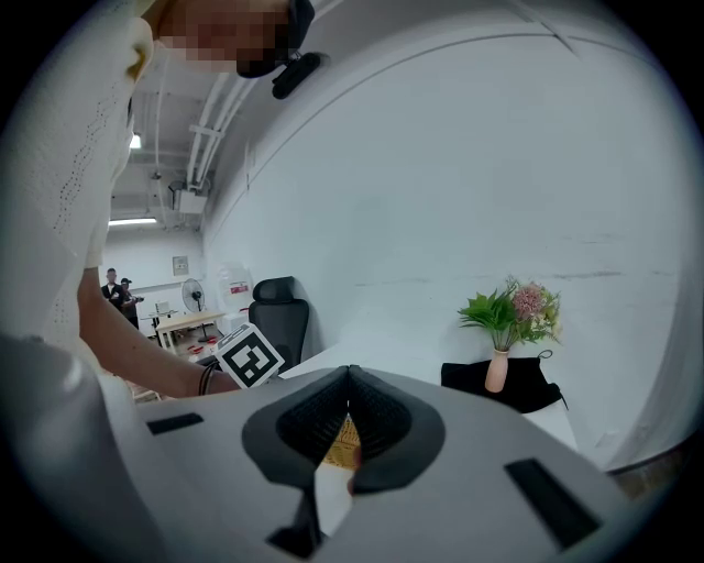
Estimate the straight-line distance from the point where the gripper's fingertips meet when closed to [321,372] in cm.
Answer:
1.5

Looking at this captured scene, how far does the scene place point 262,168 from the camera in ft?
3.75

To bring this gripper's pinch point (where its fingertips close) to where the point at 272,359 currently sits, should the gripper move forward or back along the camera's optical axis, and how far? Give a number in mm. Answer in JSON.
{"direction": "forward", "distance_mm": 83}

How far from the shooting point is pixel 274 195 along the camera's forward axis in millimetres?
1052

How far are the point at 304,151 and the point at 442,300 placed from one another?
109.5cm

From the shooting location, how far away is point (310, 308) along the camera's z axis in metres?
0.94

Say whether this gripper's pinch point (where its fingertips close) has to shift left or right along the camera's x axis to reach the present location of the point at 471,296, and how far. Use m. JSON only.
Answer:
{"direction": "right", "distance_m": 0.391}

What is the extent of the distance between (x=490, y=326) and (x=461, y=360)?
21.9 centimetres

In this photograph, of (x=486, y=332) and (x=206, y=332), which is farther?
(x=206, y=332)

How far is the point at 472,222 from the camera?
435 mm

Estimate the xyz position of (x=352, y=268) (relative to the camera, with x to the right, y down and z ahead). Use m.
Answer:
(0.004, -0.068, 0.731)

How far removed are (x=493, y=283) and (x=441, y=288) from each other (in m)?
0.17

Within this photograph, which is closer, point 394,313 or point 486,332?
point 486,332

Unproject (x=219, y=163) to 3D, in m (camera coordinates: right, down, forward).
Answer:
(-2.208, -2.023, 1.961)

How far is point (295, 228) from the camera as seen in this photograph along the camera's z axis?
939mm

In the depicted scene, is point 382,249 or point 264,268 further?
point 264,268

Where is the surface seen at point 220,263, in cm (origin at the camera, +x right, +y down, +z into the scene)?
(-202.4, -32.2, 216.7)

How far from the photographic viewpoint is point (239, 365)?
0.545 feet

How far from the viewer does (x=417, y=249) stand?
1.820 feet

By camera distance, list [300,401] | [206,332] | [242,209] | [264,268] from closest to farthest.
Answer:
[300,401] < [264,268] < [242,209] < [206,332]

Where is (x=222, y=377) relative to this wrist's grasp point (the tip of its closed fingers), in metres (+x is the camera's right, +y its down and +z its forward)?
(-0.166, 0.073, 0.066)

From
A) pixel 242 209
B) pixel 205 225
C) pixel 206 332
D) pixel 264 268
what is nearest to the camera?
pixel 264 268

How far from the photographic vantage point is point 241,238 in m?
1.50

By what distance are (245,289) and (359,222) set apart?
127.0 centimetres

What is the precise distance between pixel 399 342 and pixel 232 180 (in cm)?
250.4

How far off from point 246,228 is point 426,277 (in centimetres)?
159.6

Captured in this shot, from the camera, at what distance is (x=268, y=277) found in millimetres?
1201
